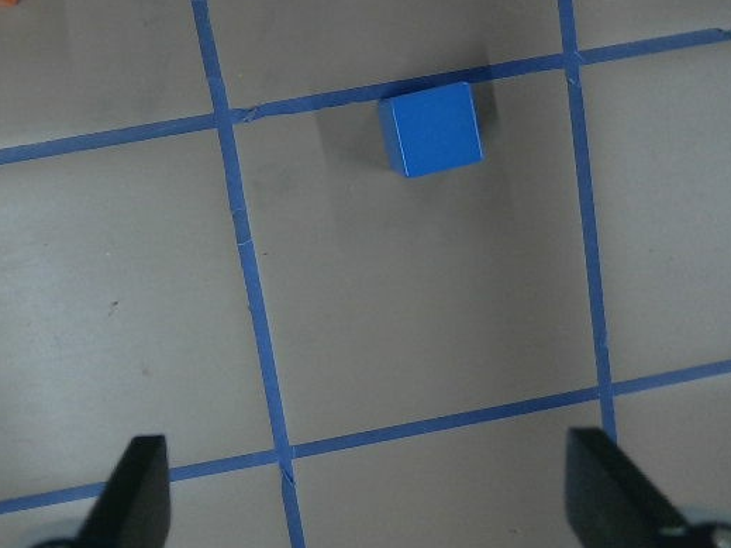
- Please report the distance between the fingertips and the blue block.
A. 52.3 centimeters
B. 26.2 centimeters
- B
